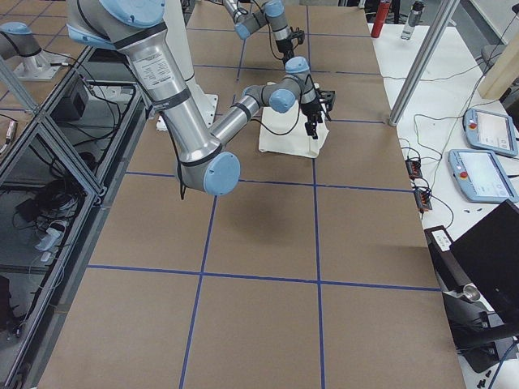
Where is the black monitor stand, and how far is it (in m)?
(478, 272), 0.931 m
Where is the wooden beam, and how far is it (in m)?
(503, 72), 1.583 m
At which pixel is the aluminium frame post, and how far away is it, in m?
(422, 66), 1.167 m
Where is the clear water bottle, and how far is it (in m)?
(413, 17), 1.977 m
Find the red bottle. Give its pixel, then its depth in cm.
(381, 14), 197.5 cm
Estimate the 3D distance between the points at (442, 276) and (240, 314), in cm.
75.8
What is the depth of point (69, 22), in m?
0.641
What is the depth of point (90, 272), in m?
1.024
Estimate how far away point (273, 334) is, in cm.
91.2
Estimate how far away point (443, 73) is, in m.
1.871
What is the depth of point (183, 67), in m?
1.227
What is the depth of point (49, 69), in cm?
170.6
